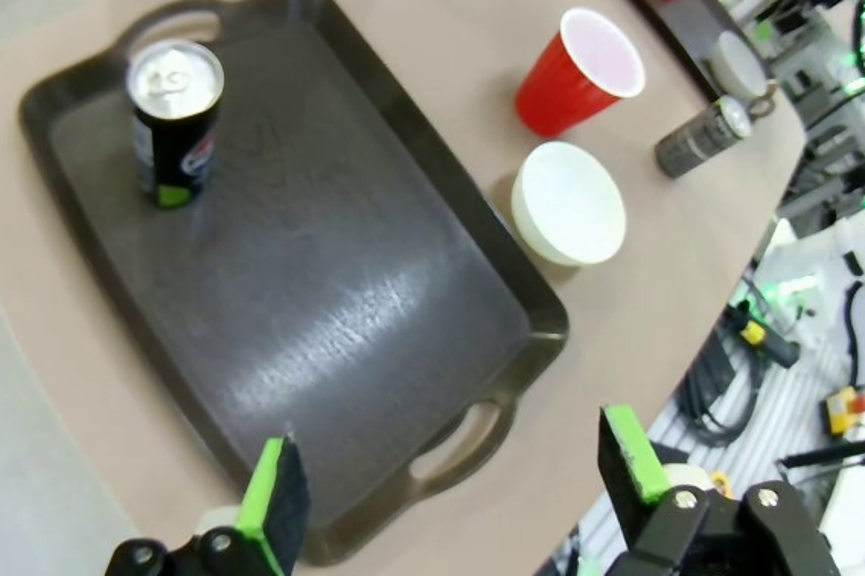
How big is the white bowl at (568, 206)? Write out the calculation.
Actual span: about 11.3 cm
Edge pixels: (524, 164), (614, 254)
Span in pixels = sqrt((614 - 524)^2 + (254 - 164)^2) = 127 px
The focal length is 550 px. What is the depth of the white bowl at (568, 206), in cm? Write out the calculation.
Depth = focal length * actual span / span in pixels = 550 * 11.3 / 127 = 48.9 cm
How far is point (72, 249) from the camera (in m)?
0.32
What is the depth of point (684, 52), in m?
0.74
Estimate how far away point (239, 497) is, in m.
0.32
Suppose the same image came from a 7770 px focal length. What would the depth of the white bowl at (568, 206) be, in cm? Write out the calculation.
Depth = focal length * actual span / span in pixels = 7770 * 11.3 / 127 = 691.3 cm
